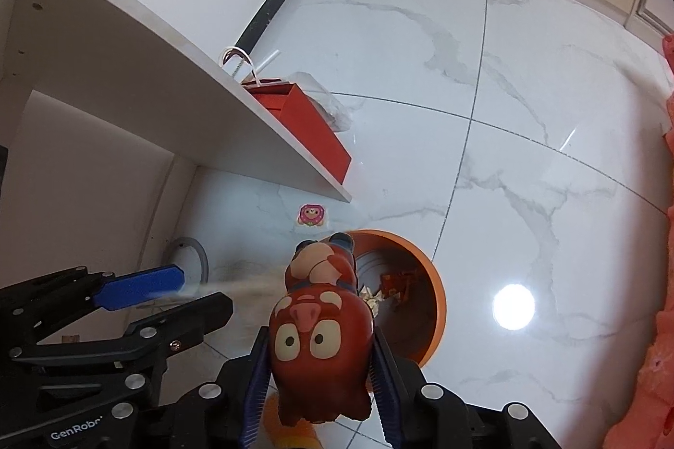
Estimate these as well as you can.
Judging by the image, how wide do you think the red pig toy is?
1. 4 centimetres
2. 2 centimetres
1.
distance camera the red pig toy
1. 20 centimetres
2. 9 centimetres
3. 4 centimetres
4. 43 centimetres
2.
